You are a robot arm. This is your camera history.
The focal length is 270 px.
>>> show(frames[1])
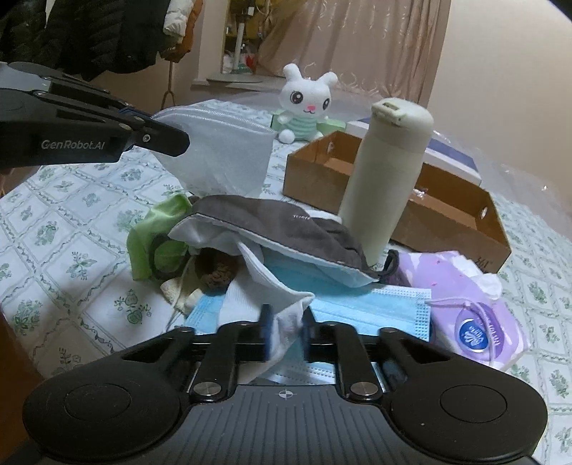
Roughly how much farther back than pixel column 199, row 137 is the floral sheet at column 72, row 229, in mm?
roughly 113 millimeters
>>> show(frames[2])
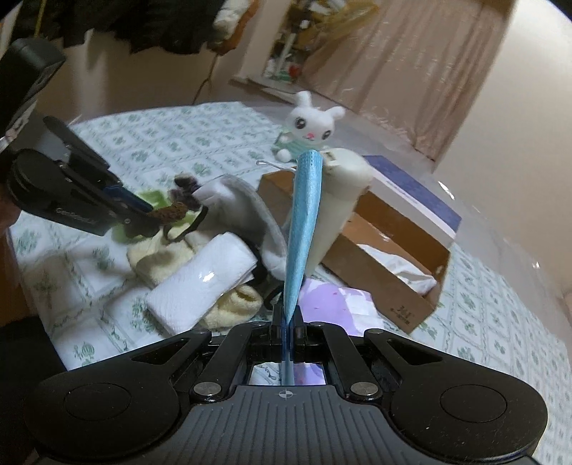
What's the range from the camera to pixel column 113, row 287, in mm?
roughly 250 millimeters
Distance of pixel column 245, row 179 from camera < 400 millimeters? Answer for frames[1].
yep
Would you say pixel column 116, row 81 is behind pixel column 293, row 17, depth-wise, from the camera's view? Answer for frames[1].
nope
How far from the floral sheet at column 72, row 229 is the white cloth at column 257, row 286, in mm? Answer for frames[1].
roughly 280 millimeters
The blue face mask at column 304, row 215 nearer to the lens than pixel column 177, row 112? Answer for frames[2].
yep
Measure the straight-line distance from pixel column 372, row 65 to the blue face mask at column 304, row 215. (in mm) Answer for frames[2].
roughly 2283 millimeters
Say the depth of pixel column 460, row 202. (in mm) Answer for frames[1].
roughly 443 millimeters
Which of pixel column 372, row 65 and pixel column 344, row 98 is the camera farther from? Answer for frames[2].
pixel column 344, row 98
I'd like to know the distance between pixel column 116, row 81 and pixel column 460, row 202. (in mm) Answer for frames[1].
roughly 1576 millimeters
